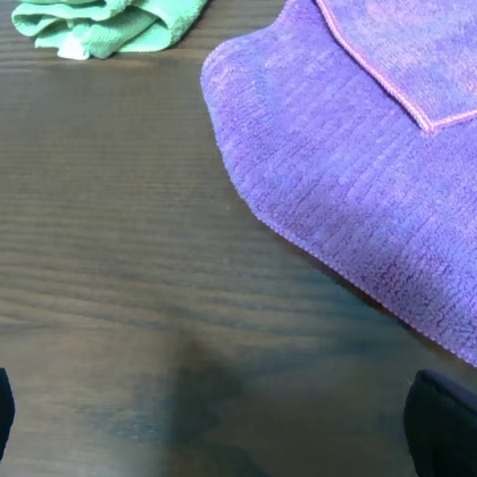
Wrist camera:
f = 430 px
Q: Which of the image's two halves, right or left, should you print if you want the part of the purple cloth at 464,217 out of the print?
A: left
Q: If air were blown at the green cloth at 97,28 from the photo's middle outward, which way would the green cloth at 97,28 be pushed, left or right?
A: left
